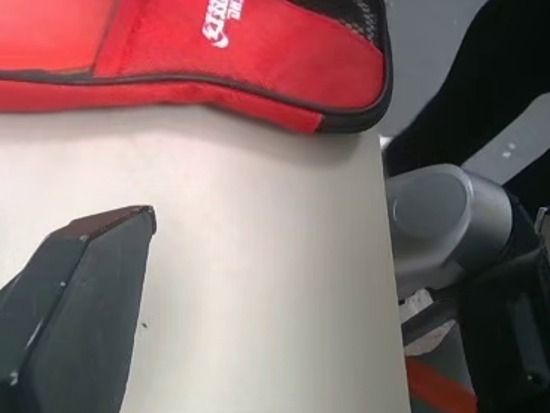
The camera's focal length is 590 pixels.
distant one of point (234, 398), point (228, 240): point (228, 240)
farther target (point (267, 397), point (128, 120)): point (128, 120)
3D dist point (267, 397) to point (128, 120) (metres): 0.114
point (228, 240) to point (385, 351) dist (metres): 0.069
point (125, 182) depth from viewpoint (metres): 0.211
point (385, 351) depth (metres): 0.212
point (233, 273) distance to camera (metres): 0.207
